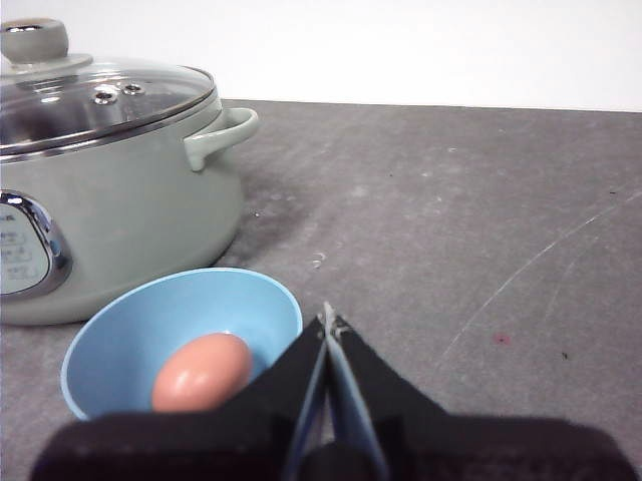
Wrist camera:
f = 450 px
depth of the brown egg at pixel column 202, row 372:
239 millimetres
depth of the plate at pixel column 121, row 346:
260 millimetres
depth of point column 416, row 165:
543 millimetres
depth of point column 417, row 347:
295 millimetres
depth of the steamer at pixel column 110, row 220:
287 millimetres
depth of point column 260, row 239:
423 millimetres
